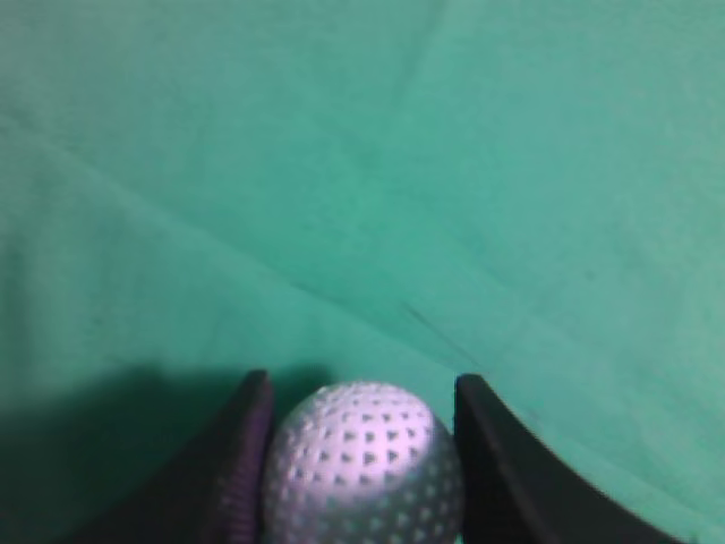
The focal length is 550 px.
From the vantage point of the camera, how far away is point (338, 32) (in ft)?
0.616

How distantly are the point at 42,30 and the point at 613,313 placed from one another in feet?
0.700

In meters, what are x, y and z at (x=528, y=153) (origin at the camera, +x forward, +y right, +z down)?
(0.186, 0.055, -0.033)

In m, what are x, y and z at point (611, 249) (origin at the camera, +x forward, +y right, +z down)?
(0.185, 0.082, -0.001)

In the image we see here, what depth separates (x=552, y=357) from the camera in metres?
0.184

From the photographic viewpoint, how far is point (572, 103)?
0.186m

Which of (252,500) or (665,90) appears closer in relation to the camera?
(252,500)

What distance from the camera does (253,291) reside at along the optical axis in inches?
7.31

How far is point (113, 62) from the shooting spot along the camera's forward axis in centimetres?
18.9

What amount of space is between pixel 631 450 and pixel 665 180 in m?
0.090

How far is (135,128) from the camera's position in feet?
0.616

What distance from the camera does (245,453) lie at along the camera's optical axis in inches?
3.35

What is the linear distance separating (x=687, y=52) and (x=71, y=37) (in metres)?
0.206

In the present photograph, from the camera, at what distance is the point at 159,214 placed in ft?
0.613

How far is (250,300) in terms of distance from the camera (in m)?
0.186

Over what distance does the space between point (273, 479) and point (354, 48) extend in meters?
0.141

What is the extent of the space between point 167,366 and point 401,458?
0.116 metres

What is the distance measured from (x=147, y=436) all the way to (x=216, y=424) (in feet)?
0.360

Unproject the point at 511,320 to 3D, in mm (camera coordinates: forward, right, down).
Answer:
(185, 49, 23)

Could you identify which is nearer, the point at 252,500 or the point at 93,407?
the point at 252,500
